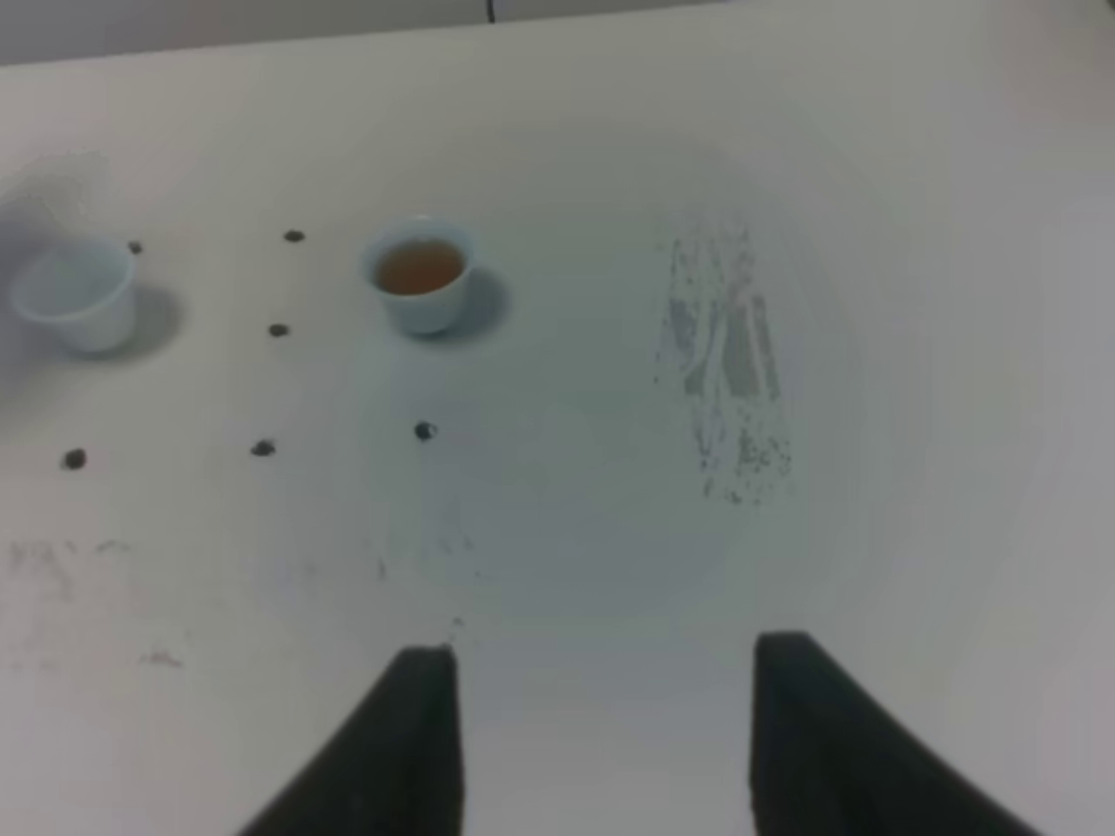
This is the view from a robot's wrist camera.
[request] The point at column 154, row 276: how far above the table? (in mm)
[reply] 0mm
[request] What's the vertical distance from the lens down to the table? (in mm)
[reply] 350mm
